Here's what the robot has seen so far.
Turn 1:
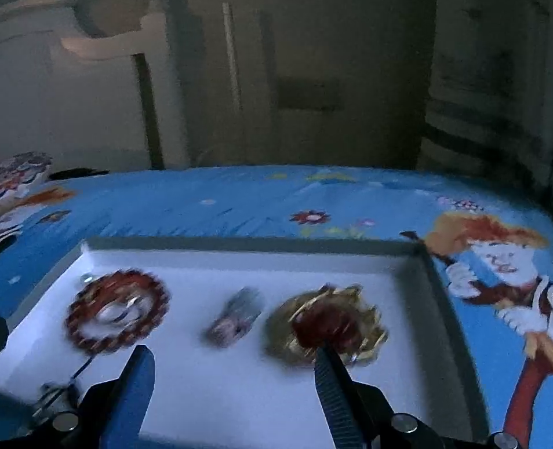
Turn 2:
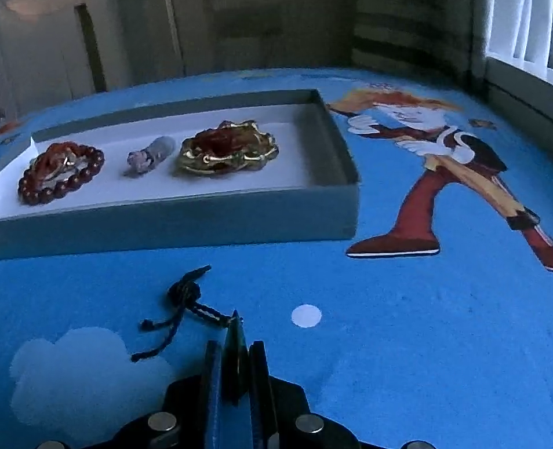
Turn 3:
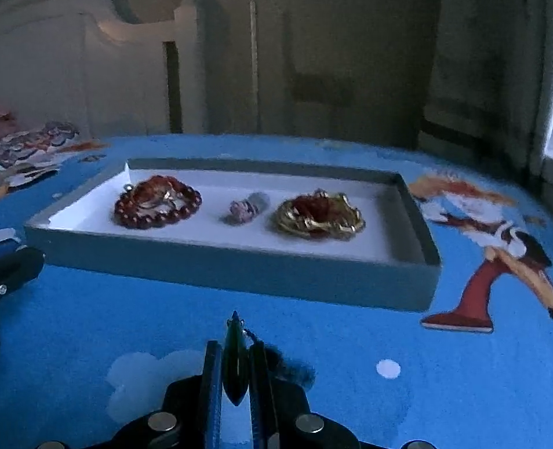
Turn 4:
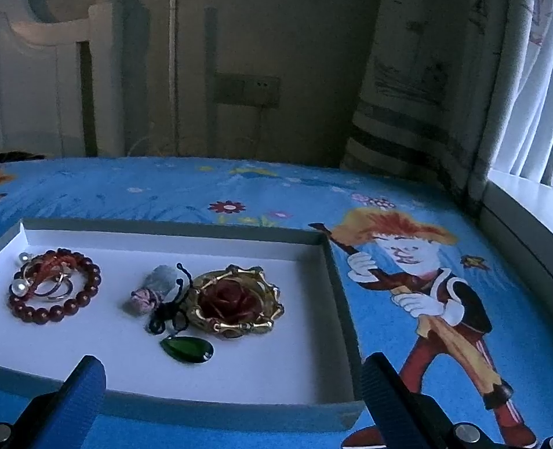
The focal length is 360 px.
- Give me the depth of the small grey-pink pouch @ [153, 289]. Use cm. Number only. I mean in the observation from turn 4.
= 24.7
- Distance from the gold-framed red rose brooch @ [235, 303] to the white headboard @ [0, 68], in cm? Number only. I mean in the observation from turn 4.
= 113.8
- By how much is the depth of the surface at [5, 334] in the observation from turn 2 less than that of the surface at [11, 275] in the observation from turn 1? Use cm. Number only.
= 16.2
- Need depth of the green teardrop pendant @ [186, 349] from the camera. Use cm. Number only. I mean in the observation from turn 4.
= 21.1
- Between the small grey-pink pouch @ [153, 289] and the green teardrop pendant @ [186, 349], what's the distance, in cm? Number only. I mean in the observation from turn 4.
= 5.9
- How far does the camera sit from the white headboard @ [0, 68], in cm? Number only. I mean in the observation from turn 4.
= 79.2
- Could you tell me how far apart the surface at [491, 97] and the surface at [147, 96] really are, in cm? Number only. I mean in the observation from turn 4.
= 84.2
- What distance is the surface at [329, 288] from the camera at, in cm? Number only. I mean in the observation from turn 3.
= 20.4
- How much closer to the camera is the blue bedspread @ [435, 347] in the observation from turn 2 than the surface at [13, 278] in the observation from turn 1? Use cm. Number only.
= 16.5
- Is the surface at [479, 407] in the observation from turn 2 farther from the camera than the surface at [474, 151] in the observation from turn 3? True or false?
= false
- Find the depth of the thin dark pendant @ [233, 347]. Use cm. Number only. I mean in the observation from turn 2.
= 11.3
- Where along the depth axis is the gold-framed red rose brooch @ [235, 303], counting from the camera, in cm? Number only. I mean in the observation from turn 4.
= 22.9
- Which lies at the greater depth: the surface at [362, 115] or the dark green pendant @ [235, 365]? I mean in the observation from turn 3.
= surface at [362, 115]
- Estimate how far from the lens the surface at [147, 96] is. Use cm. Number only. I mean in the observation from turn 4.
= 91.6
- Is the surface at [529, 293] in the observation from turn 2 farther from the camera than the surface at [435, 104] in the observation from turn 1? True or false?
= false
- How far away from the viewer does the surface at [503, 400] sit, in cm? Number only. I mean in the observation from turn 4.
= 20.1
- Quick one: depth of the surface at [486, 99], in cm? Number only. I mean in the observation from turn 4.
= 42.5
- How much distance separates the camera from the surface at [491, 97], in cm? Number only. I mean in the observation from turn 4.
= 41.6
